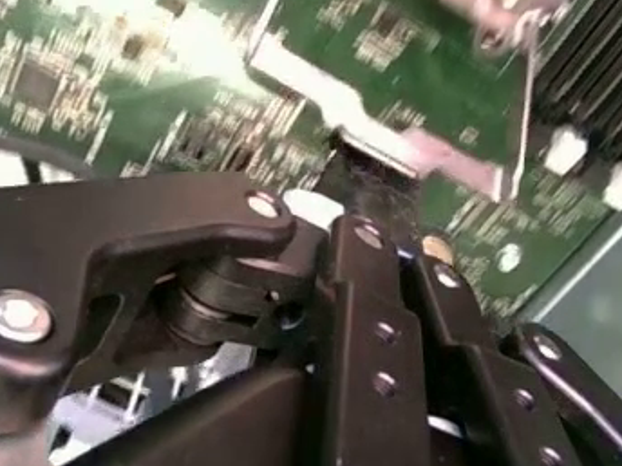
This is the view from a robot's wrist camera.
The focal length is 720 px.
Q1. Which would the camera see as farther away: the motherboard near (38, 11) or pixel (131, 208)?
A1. The motherboard near (38, 11) is further.

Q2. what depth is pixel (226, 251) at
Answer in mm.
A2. 108 mm.

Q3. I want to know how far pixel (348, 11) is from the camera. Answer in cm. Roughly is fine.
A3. Approximately 19 cm.

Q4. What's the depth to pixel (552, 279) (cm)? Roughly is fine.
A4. Close to 23 cm.

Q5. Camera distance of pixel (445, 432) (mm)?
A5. Depth: 94 mm.

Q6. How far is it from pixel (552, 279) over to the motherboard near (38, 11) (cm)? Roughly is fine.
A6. ~17 cm

